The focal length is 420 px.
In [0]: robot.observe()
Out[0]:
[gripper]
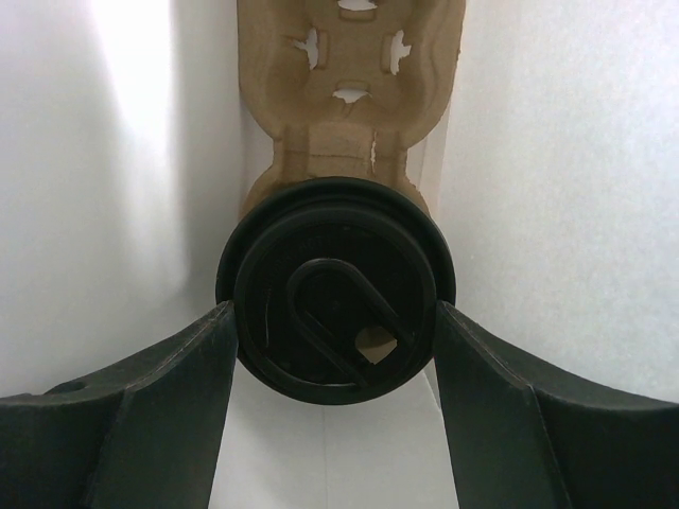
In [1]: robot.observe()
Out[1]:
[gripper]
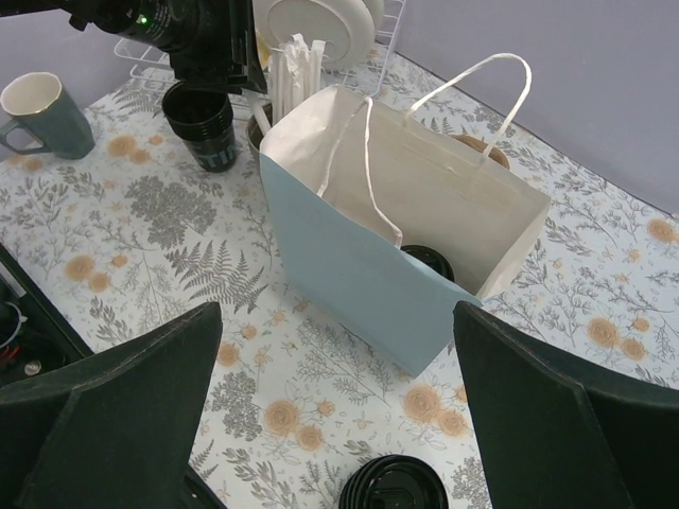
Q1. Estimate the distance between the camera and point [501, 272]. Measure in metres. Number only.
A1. 0.316

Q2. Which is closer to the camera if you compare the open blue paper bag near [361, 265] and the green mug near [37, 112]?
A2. open blue paper bag

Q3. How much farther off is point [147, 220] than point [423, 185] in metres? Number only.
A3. 0.212

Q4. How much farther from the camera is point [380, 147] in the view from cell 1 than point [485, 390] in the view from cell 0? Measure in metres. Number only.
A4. 0.313

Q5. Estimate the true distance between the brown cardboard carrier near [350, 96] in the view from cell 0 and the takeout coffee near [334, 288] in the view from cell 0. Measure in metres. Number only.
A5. 0.073

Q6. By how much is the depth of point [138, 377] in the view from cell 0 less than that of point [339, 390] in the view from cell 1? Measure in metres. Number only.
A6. 0.436

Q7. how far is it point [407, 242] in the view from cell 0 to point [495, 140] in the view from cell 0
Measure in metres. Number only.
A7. 0.050

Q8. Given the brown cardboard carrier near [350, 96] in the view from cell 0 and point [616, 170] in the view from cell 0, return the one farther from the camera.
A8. brown cardboard carrier near [350, 96] in the view from cell 0

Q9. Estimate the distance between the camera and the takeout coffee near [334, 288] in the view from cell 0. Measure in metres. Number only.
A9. 0.143

